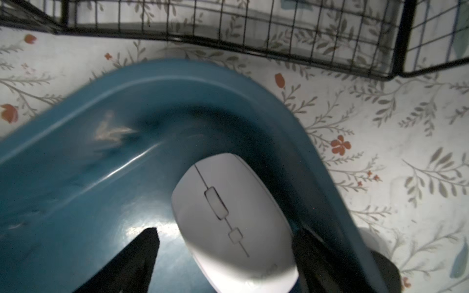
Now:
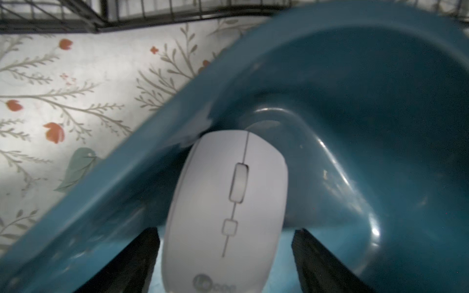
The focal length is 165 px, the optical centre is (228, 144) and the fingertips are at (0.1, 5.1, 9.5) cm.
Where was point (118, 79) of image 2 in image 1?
[73, 76]
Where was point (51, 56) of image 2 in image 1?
[16, 47]
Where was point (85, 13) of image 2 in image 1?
[38, 19]
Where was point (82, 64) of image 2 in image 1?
[42, 58]
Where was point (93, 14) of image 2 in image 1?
[47, 20]
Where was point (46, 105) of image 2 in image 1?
[5, 88]
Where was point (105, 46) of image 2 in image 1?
[65, 46]
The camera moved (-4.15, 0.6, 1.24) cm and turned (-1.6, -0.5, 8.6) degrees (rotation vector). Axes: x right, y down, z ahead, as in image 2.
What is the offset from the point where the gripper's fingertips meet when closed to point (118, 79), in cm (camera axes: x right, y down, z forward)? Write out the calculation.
Match in image 1: (73, 76)
Lens distortion: small
Corrected for the turn = (73, 76) rotated by (1.6, 0.5, -8.6) degrees = (65, 95)
Shift in x = 65 − 118 = -53 px
Pixels from centre = 65 − 228 = -163 px
Depth = (focal length × move right − pixels from centre × move ahead) / shift = (165 × (-4.15) − (-163) × 1.24) / (-53) = (-684.75 − (-202.12)) / (-53) = -482.63 / (-53) = 9.1 cm
Right of the camera ≈ -6.1 cm
Down from the camera ≈ -3.3 cm
Offset = (right, down, depth) − fingertips = (-6.1, -3.3, 9.1) − (0.1, 5.1, 9.5) = (-6.2, -8.4, -0.4) cm
Between the fingers? no
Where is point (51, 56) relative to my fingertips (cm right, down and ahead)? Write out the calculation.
Match in image 1: (16, 47)
Lens distortion: small
Corrected for the turn = (16, 47) rotated by (1.6, 0.5, -8.6) degrees = (4, 75)
Shift in x = 4 − 51 = -47 px
Pixels from centre = 4 − 228 = -224 px
Depth = (focal length × move right − pixels from centre × move ahead) / shift = (165 × (-4.15) − (-224) × 1.24) / (-47) = (-684.75 − (-277.76)) / (-47) = -406.99 / (-47) = 8.7 cm
Right of the camera ≈ -9.4 cm
Down from the camera ≈ -4.3 cm
Offset = (right, down, depth) − fingertips = (-9.4, -4.3, 8.7) − (0.1, 5.1, 9.5) = (-9.5, -9.4, -0.8) cm
Between the fingers? no
